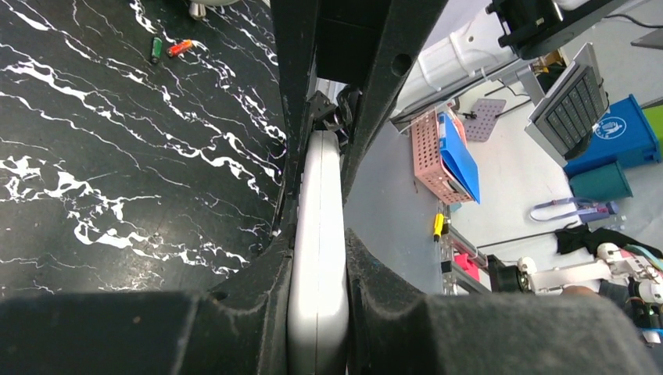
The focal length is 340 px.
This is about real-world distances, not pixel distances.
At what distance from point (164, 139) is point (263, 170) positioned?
148 mm

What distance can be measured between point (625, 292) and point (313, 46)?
1.34m

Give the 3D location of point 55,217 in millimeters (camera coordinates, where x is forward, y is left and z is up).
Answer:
(305, 247, -25)

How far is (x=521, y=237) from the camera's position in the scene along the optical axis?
2308 mm

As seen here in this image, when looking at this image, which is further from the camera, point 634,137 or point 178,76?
point 634,137

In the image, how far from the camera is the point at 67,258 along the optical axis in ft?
0.99

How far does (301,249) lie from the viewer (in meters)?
0.11

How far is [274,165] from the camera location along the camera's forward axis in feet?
1.75

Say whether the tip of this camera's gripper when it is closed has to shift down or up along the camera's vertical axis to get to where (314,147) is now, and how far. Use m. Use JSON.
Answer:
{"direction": "up", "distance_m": 0.039}

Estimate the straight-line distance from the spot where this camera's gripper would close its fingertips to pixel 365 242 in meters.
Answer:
0.51

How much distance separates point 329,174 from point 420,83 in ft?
1.31

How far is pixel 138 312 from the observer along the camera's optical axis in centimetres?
3.3

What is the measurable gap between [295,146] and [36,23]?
1.210ft

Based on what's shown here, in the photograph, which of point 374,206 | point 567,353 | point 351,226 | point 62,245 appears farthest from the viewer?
point 374,206

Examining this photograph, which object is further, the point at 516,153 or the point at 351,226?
the point at 516,153

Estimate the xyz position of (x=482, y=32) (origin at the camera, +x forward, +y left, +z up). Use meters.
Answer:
(0.417, -0.195, 0.197)

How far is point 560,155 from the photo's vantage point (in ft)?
3.08

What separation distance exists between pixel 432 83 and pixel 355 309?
0.46 metres

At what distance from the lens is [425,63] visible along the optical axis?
473 mm

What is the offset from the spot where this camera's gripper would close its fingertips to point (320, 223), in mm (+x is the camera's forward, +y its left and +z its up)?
(-33, -1, 6)

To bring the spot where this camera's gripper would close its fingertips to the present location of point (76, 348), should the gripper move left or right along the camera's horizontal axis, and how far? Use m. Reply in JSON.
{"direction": "left", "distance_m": 0.020}

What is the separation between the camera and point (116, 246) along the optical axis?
335mm

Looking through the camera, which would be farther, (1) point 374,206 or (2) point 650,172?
(2) point 650,172

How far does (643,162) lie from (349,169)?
296.5 cm

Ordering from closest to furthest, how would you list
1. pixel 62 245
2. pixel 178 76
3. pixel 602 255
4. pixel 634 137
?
1. pixel 62 245
2. pixel 178 76
3. pixel 602 255
4. pixel 634 137

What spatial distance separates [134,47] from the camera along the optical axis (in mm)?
419

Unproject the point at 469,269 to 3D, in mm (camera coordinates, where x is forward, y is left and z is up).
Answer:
(931, -398, -217)
